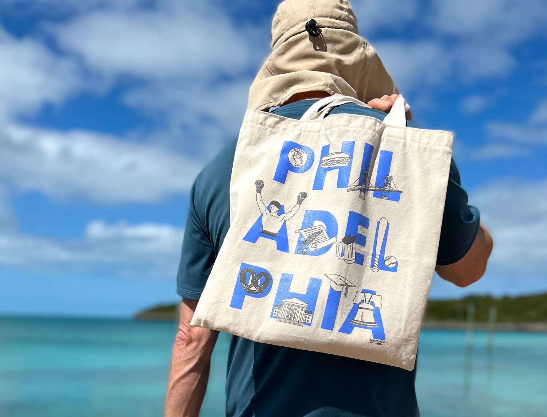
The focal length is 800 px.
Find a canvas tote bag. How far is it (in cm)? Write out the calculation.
Position in the image: (331, 232)
Edge pixels: (287, 346), (399, 99)
Apparent span = √((399 - 287)² + (346 - 99)²) = 271 px
Physical span ≈ 47.0 cm
Depth = focal length × physical span / apparent span = 800 × 47.0 / 271 = 138.7 cm
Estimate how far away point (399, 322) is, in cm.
135.2
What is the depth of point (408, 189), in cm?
139.1
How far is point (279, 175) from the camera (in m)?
1.421
